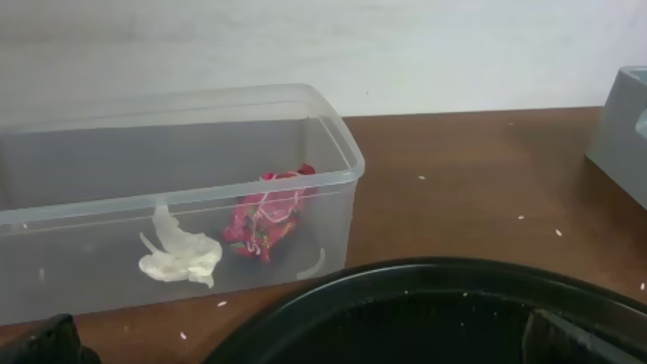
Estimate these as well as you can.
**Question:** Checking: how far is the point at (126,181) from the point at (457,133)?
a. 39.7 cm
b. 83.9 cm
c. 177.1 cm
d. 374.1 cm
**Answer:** a

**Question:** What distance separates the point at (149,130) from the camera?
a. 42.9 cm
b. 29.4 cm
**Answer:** a

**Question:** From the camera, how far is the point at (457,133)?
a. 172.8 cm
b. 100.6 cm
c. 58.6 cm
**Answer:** c

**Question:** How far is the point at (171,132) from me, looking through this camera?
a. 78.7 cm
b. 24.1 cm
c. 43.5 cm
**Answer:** c

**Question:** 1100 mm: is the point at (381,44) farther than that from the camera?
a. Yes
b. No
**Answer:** b

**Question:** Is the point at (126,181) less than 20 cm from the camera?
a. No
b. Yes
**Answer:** a

